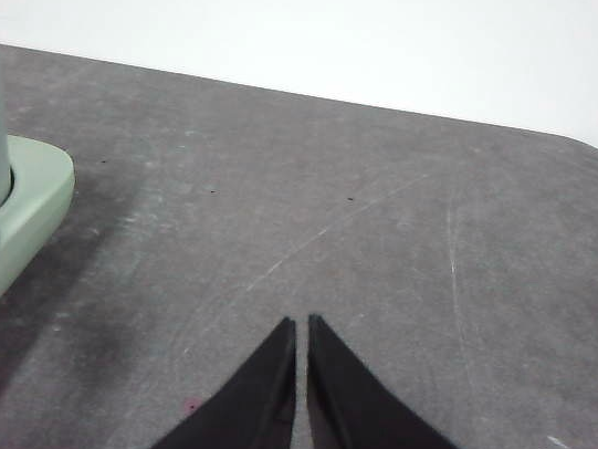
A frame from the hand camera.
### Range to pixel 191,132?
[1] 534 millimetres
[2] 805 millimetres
1

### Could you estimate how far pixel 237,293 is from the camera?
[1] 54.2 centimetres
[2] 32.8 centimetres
2

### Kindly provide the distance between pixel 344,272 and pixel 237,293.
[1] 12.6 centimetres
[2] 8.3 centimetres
2

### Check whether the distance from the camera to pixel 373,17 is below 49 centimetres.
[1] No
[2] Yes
1

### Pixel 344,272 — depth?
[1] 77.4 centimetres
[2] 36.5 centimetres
2

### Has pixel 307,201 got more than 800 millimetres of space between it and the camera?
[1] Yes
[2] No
2

